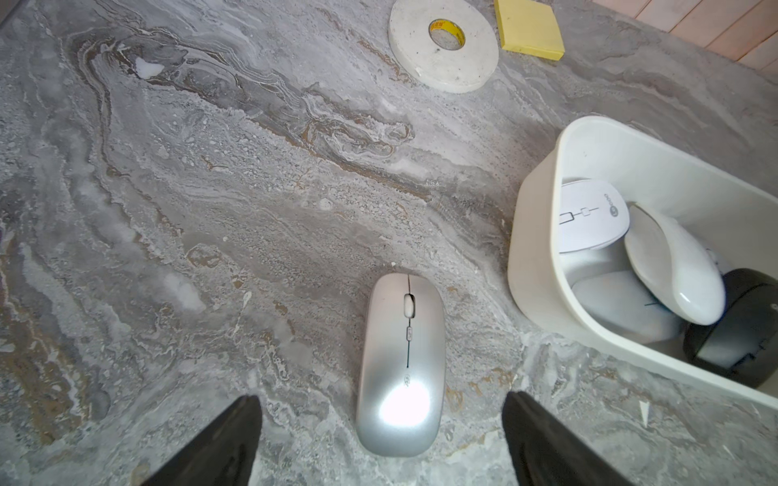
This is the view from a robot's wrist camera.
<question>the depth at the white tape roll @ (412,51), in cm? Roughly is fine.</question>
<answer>27 centimetres</answer>
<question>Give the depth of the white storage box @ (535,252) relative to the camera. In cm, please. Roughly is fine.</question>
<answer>19 centimetres</answer>
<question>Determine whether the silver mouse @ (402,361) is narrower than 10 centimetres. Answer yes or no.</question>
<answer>yes</answer>
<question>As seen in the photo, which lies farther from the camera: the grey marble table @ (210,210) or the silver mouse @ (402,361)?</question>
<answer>the grey marble table</answer>
